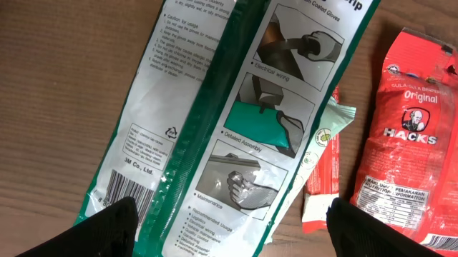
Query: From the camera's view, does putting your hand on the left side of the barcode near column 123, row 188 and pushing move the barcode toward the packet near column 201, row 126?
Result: yes
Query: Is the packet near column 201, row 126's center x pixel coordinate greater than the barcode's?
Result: yes
